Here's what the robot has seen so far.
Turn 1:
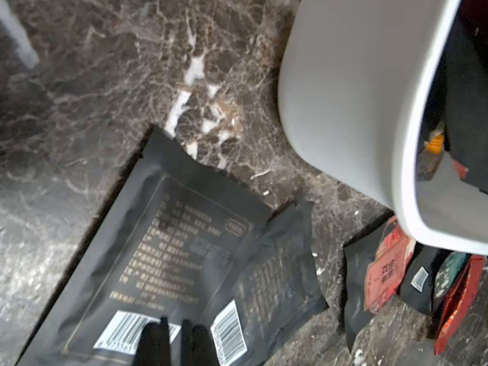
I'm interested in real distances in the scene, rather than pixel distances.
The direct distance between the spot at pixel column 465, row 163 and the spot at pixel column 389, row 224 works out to 8 centimetres.
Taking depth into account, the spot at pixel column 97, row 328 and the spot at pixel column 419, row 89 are 13 centimetres apart.
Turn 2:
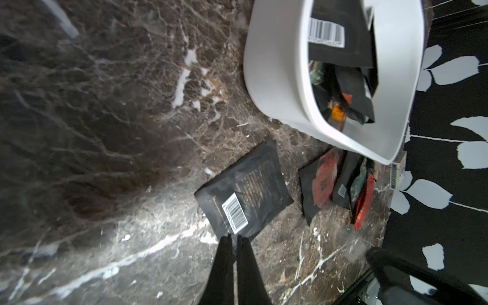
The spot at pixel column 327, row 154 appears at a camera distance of 24 centimetres.
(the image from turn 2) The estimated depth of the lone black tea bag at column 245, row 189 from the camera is 16 centimetres.
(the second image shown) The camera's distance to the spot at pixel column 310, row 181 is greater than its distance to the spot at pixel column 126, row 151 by 12 centimetres.
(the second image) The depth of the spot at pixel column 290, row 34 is 9 centimetres.
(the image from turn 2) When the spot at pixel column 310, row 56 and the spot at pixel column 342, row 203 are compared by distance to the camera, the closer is the spot at pixel column 310, row 56.
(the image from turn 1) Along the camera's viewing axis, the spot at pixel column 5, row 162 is 10 centimetres out.
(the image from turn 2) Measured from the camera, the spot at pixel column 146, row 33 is 10 centimetres away.
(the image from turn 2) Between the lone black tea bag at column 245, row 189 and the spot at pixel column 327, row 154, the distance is 14 centimetres.
